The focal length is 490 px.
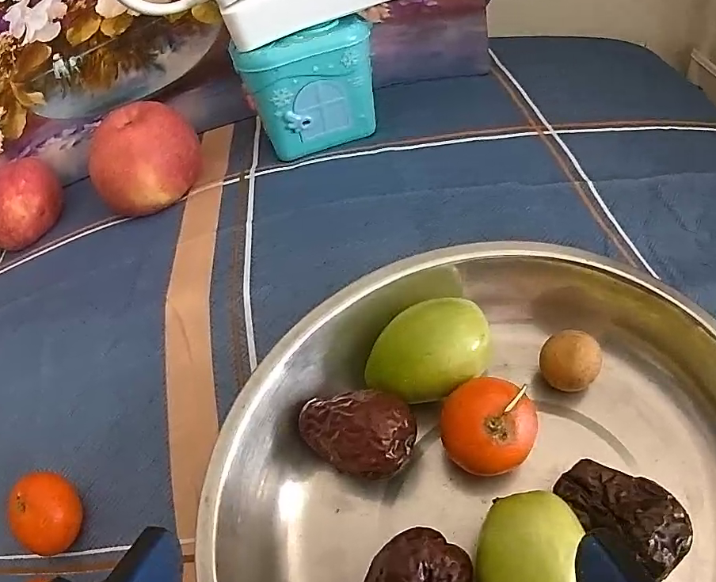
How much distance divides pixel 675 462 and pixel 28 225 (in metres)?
0.42

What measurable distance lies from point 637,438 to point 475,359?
0.08 meters

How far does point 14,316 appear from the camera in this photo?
27.1cm

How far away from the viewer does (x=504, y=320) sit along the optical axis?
0.663 feet

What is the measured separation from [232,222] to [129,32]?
186 mm

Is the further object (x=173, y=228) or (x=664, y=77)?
(x=664, y=77)

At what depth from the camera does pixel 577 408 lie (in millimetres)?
180

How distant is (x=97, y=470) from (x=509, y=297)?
20.4 centimetres

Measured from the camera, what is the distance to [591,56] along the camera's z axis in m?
0.37

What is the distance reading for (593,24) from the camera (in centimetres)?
39.0

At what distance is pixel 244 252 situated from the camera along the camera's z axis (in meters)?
0.25

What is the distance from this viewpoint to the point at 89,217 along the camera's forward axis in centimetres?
31.9

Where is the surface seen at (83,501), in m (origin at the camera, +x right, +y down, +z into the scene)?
(-0.131, 0.091, 0.186)

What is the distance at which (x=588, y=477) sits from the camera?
14.5 centimetres

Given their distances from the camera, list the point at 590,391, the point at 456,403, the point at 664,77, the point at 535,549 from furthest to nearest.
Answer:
1. the point at 664,77
2. the point at 590,391
3. the point at 456,403
4. the point at 535,549

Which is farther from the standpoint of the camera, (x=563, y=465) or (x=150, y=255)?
(x=150, y=255)

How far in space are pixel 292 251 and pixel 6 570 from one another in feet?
0.74

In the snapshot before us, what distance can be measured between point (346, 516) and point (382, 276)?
0.312 feet

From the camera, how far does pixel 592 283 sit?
7.40 inches

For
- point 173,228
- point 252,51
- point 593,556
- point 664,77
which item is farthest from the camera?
point 664,77

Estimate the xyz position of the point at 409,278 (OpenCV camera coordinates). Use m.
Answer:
(0.021, -0.005, 0.195)

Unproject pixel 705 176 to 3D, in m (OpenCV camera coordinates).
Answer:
(0.227, -0.091, 0.260)
